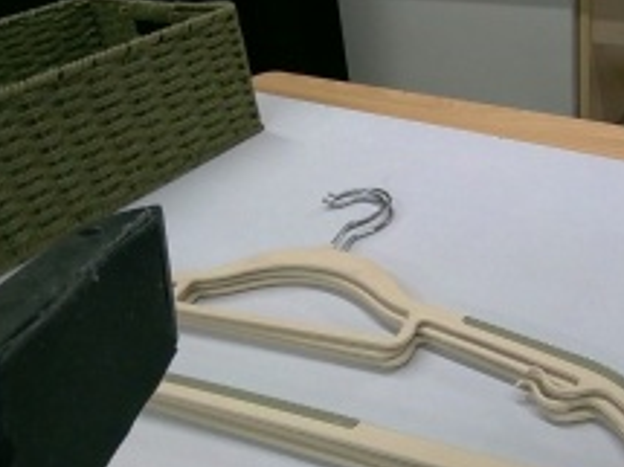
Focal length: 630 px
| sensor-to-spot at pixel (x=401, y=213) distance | 441 mm |
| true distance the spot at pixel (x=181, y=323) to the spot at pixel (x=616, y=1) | 1371 mm |
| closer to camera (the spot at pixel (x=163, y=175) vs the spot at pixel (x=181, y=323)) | The spot at pixel (x=181, y=323) |
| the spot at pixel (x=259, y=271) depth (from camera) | 402 mm |
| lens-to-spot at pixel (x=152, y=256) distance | 87 mm |
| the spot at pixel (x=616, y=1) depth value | 1349 mm |
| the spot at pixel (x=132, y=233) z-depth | 84 mm |
